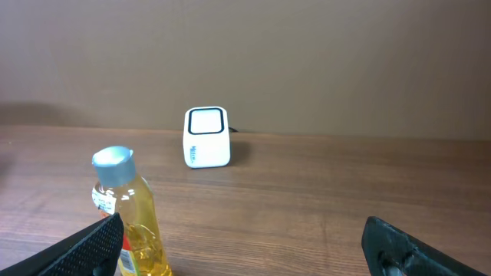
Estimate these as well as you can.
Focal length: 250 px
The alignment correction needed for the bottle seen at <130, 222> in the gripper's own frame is 97 mm left and 84 mm down.
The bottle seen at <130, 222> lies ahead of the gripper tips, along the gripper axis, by 91 mm.
